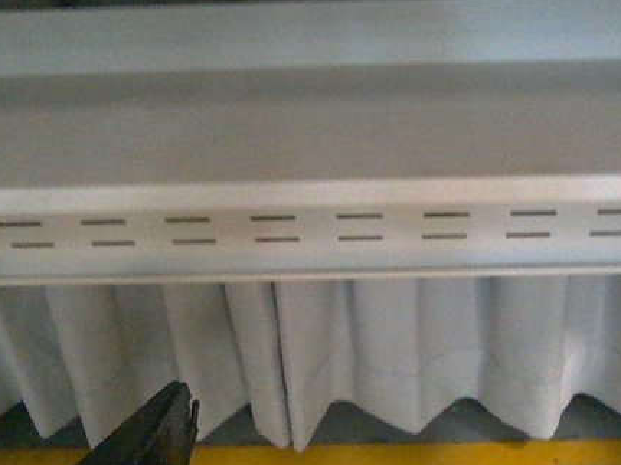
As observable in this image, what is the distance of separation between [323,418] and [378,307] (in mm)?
174

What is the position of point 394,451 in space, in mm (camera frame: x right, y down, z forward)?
(115, 301, 767)

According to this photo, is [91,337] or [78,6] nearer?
[78,6]

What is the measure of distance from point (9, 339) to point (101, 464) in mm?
752

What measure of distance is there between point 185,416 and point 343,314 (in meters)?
0.636

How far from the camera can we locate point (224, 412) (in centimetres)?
75.8

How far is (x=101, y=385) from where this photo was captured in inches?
27.15

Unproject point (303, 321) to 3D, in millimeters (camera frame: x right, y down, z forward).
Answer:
(-8, 103, 660)

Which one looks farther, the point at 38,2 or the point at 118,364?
the point at 118,364

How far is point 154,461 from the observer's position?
0.083m

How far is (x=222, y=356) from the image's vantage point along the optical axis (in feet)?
2.415

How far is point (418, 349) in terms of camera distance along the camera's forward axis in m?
0.714

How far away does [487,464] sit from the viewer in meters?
0.734

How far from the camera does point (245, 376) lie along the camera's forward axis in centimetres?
69.6

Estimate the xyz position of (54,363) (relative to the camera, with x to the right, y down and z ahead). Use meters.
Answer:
(-0.323, 0.166, 0.740)

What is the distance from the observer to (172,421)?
0.293 feet

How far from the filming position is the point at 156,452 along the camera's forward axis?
0.083m

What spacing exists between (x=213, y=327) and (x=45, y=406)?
24.4cm

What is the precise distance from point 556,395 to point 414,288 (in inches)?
8.21

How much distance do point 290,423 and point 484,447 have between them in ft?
0.899

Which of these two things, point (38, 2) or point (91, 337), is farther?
point (91, 337)
